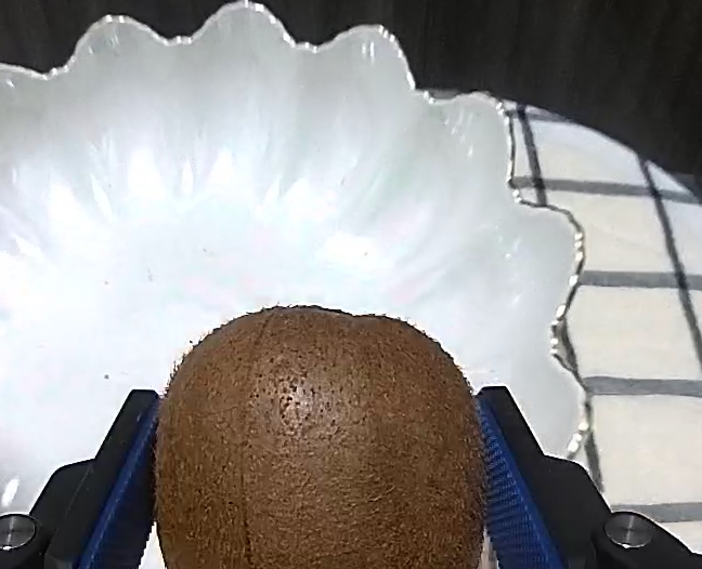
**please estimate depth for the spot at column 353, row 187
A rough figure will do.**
The camera is 11 in from the spot at column 353, row 187.

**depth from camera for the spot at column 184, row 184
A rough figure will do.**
It's 12 in away.

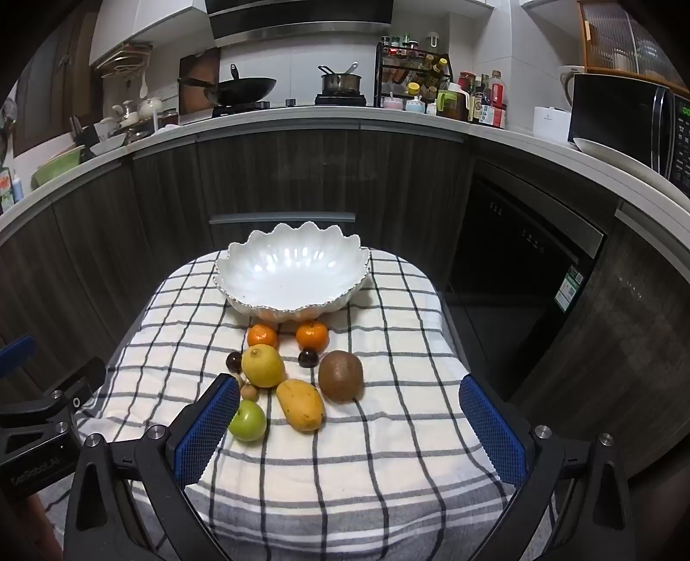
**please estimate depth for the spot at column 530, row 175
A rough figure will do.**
The camera is 19 in from the spot at column 530, row 175.

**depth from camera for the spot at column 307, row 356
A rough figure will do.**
It's 14 in away.

